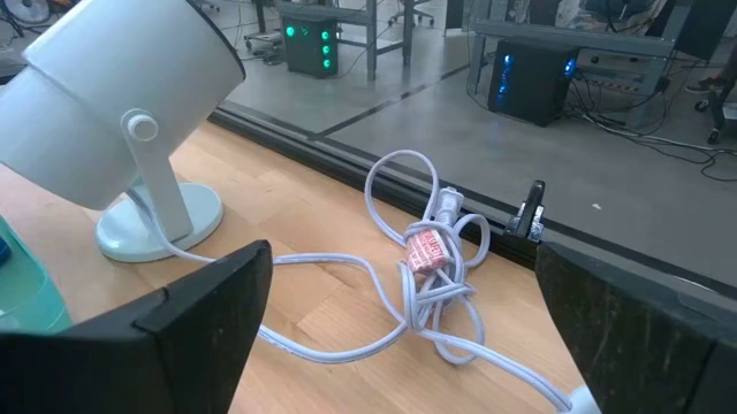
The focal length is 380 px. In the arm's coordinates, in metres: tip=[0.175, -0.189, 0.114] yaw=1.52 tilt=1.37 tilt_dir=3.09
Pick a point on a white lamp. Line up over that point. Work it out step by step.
White lamp: pixel (134, 69)
Going straight down, the gripper lands: below the picture
Error right in the picture ≈ -0.162 m
Error up in the picture ≈ 0.167 m
Picture right, in the arm's axes = (cos(yaw), sin(yaw)) = (cos(1.52), sin(1.52)) = (0.051, 0.999)
Picture up, in the arm's axes = (-sin(yaw), cos(yaw)) = (-0.999, 0.051)
Move = error right × picture right + error up × picture up = -0.162 × (0.051, 0.999) + 0.167 × (-0.999, 0.051) = (-0.175, -0.153) m
Target = tip + move = (0.175, -0.189) + (-0.175, -0.153) = (0.000, -0.342) m
Distance to move = √((-0.175)² + (-0.153)²) = 0.232 m
Lined up before the move (within 0.02 m)? 0.232 ≥ 0.02, so no
